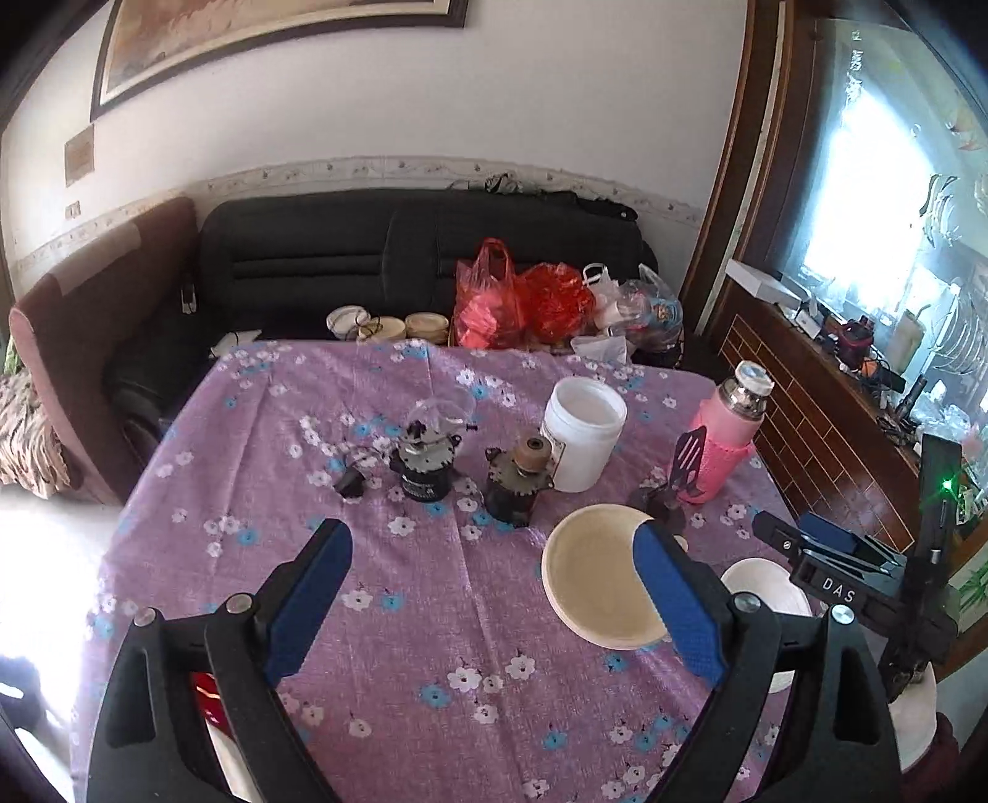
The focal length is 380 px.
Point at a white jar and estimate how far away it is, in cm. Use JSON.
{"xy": [585, 411], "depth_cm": 37.9}
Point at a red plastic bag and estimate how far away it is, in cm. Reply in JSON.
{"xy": [488, 316], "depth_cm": 104.6}
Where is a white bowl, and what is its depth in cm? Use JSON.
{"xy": [594, 589], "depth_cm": 32.6}
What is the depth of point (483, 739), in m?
0.219
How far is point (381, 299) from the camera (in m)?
1.226
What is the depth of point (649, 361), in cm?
116.4
